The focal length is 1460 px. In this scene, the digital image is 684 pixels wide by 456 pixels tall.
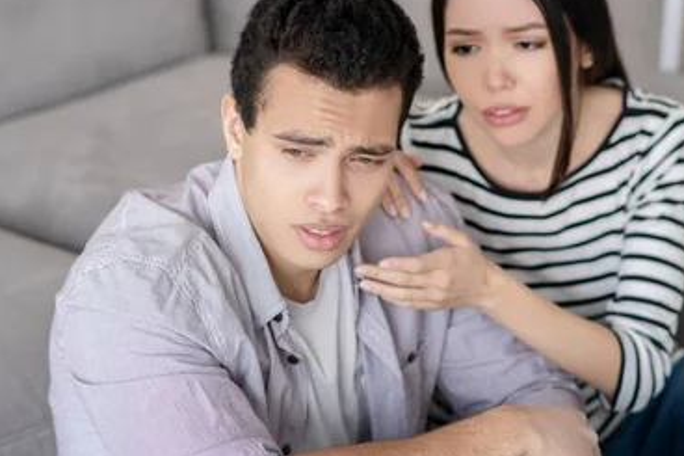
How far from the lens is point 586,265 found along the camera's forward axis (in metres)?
1.80

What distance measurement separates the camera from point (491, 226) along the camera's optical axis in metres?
1.83

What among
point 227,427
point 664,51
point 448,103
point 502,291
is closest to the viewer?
point 227,427

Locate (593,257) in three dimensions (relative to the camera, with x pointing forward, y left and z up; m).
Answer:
(1.79, -0.31, -0.04)

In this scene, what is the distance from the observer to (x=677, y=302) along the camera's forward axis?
1734 mm

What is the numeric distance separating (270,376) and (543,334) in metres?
0.34

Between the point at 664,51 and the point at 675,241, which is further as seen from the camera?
the point at 664,51

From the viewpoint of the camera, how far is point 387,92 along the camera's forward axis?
1.37 m

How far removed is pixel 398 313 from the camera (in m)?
1.57

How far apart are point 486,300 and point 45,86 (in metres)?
1.04

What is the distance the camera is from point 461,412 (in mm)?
1668

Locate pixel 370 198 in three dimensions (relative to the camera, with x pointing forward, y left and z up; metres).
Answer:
(1.40, -0.03, 0.03)

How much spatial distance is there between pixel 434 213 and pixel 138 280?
46cm

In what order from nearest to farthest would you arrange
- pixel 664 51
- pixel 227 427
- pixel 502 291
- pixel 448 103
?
1. pixel 227 427
2. pixel 502 291
3. pixel 448 103
4. pixel 664 51

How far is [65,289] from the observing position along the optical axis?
133 cm

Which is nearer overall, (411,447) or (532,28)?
(411,447)

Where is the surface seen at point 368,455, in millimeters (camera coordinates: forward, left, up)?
(1327, -24, -206)

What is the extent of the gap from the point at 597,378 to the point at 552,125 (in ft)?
1.08

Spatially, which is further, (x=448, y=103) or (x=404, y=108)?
(x=448, y=103)

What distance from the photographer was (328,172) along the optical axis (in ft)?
4.46

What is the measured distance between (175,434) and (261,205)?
251mm

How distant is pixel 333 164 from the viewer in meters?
1.36

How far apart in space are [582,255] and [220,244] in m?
0.55
